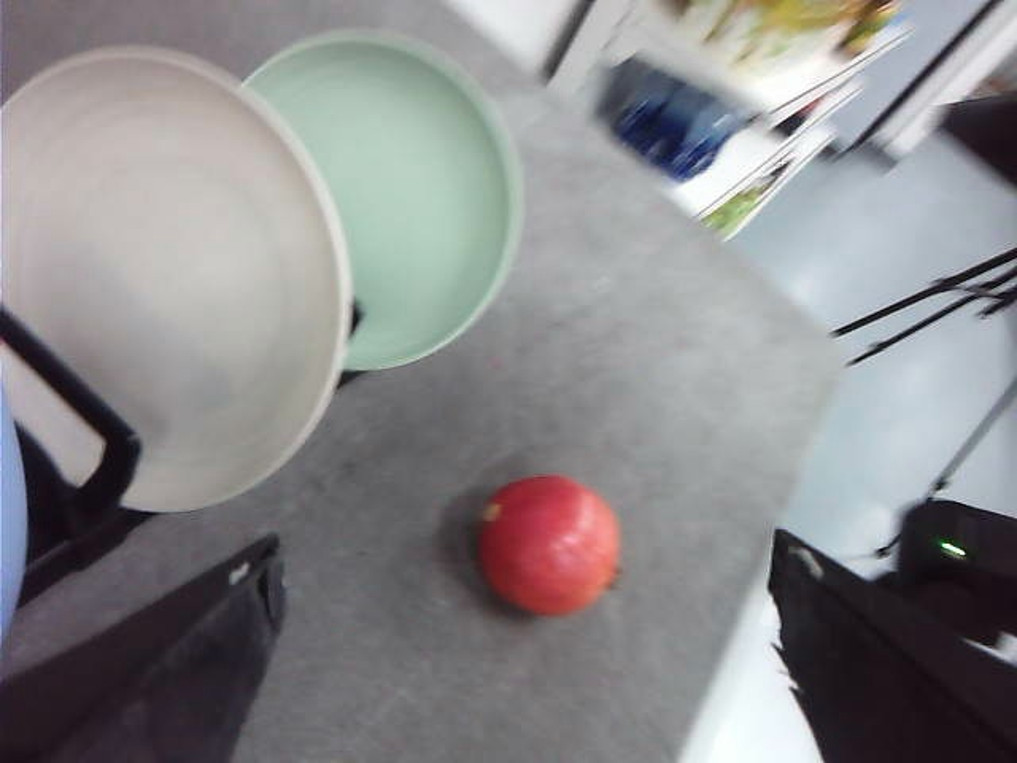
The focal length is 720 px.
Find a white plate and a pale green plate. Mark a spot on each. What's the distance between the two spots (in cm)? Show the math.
White plate: pixel (175, 247), depth ≈ 34.5 cm
Pale green plate: pixel (410, 150), depth ≈ 46.7 cm
Offset across the image ≈ 12.5 cm
Depth offset = 46.7 − 34.5 = 12.2 cm
Straight-line distance = √(offset across the image² + depth offset²) = √(12.5² + 12.2²) = 17.5 cm
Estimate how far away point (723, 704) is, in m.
0.469
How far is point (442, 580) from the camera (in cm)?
42.5
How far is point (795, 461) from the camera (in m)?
0.677
